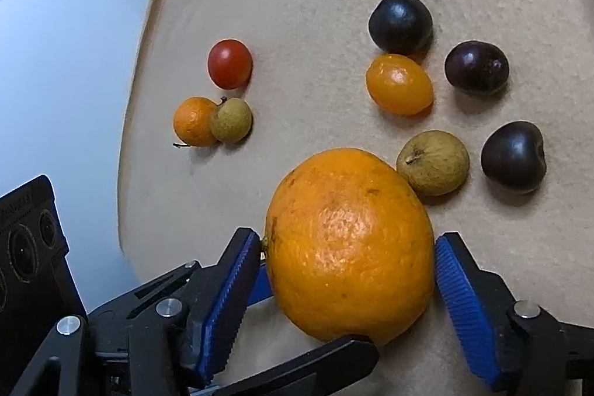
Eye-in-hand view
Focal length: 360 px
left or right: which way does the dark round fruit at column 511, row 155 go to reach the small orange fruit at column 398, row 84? left
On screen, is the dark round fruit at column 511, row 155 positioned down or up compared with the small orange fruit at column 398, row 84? down
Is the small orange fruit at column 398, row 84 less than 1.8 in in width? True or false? true
